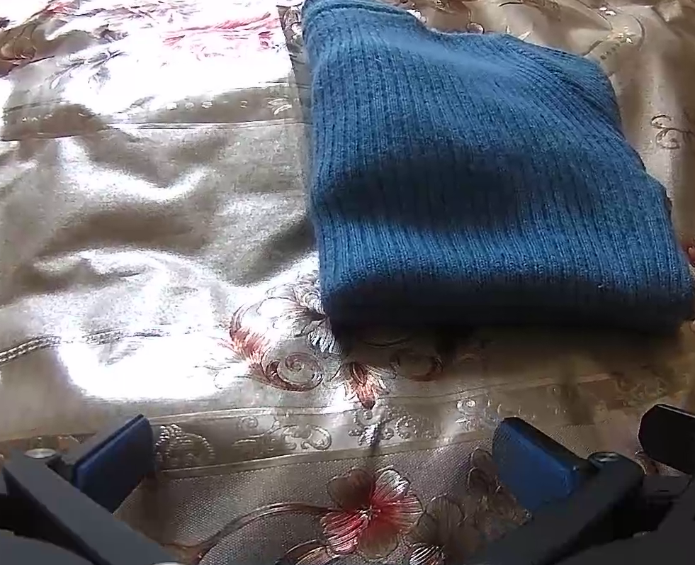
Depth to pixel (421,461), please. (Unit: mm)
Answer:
157 mm
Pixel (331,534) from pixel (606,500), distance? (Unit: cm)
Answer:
8.8 cm
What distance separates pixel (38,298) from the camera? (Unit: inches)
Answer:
8.0 in
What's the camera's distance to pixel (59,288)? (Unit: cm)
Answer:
20.9 cm
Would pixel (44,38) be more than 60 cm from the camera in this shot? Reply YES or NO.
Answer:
NO
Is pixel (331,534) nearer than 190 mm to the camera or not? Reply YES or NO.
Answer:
YES
